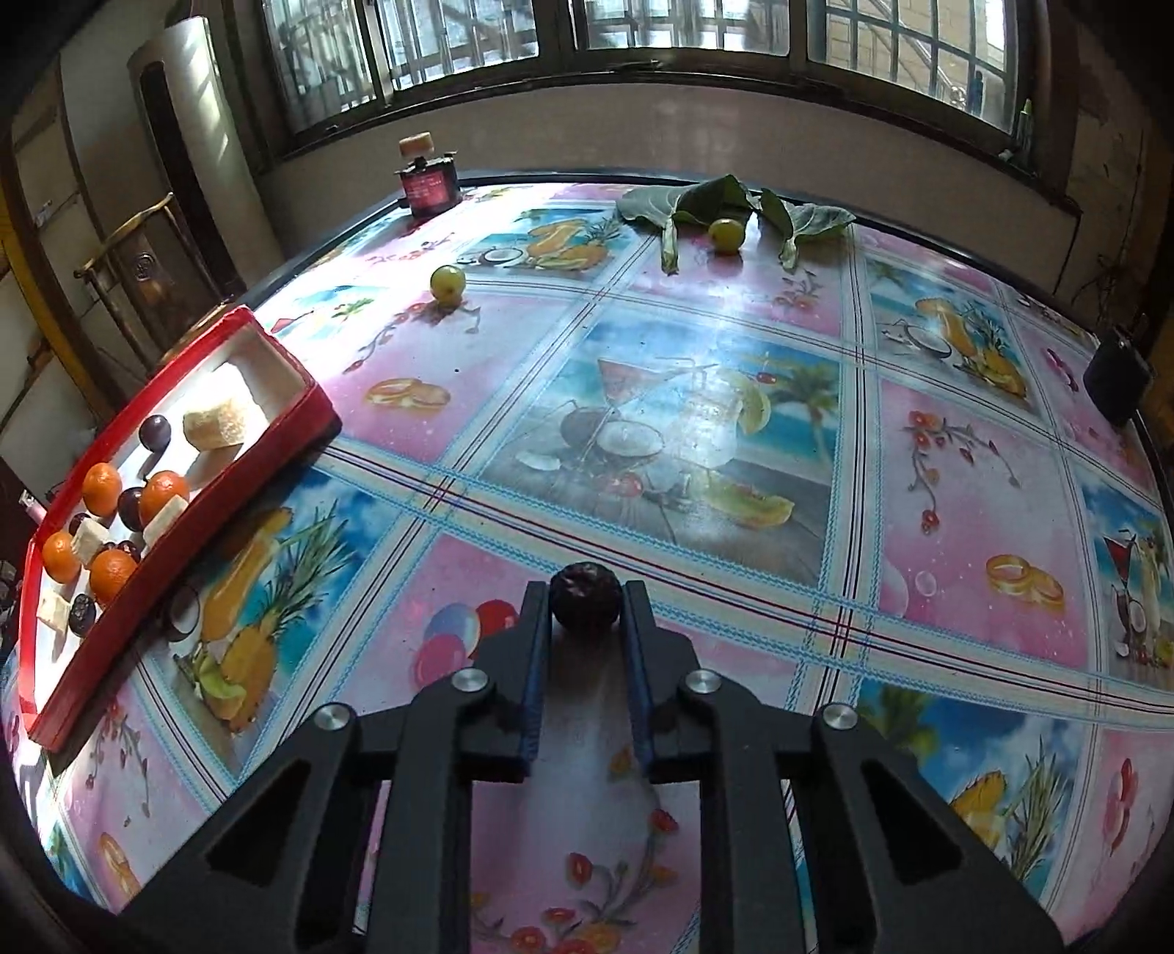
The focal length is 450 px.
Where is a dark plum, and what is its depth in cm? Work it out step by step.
Position in the image: (585, 595)
Endpoints: (549, 599), (622, 599)
Span in pixels = 622 − 549 = 73 px
Physical span ≈ 1.8 cm
Distance from the camera = focal length × physical span / span in pixels = 450 × 1.8 / 73 = 11.1 cm
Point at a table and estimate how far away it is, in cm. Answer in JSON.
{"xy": [734, 412], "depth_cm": 17.1}
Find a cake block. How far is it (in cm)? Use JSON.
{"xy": [224, 423], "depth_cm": 17.4}
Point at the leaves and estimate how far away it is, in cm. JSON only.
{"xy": [698, 202], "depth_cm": 27.6}
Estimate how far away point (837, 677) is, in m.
0.106
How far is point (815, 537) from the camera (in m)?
0.133
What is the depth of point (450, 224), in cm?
34.7
